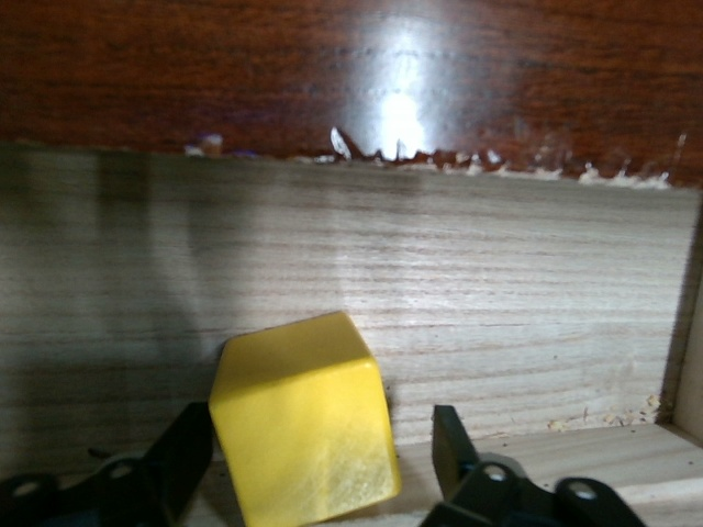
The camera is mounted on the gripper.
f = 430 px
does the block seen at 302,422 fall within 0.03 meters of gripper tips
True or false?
False.

